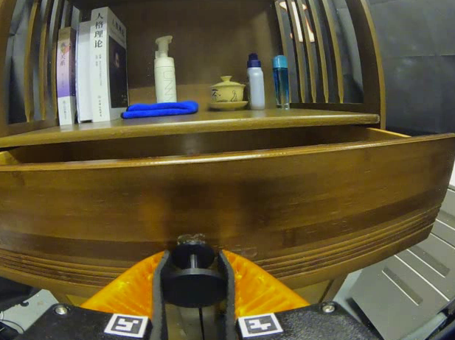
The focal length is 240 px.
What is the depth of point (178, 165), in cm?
13.4
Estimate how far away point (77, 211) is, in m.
0.140
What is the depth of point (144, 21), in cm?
53.7
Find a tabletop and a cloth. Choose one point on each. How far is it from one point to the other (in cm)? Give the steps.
Tabletop: pixel (187, 126), depth ~ 25.4 cm
Cloth: pixel (160, 110), depth ~ 45.2 cm
Difference across the image ~ 8.5 cm
Depth difference = 45.2 - 25.4 = 19.8 cm
Straight-line distance = sqrt(difference across the image**2 + depth difference**2) = sqrt(8.5**2 + 19.8**2) = 21.5 cm
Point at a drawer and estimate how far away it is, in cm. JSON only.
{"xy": [187, 203], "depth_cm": 14.0}
